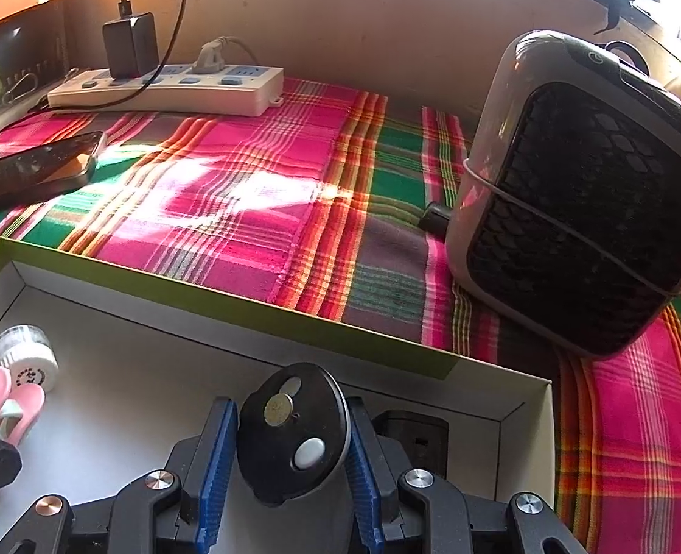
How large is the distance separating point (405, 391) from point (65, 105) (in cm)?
41.3

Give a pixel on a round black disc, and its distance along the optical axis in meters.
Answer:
[294,436], 0.098 meters

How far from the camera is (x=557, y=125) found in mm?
111

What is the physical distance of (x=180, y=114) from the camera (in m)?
0.282

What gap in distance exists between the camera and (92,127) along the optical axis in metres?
0.270

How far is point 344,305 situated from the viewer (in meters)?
0.167

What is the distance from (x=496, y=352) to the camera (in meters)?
0.162

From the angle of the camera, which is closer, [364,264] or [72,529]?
[72,529]

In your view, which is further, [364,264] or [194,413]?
[364,264]

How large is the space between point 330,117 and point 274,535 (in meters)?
0.302

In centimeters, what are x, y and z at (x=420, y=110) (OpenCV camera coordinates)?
(8.7, -17.2, 35.5)

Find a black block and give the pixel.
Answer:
(415, 442)

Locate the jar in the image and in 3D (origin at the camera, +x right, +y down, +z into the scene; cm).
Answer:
(27, 356), at (-11.0, 2.6, 9.6)

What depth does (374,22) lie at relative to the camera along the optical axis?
13.32 inches

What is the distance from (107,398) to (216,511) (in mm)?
75

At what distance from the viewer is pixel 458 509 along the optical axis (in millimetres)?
66

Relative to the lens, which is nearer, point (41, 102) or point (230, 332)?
point (230, 332)

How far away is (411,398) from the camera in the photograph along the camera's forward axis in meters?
0.133

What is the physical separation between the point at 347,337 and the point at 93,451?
0.100m

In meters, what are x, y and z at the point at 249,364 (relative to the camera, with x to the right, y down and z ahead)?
(-0.034, 0.033, 0.136)

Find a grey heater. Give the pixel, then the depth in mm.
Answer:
[585,191], 117 mm
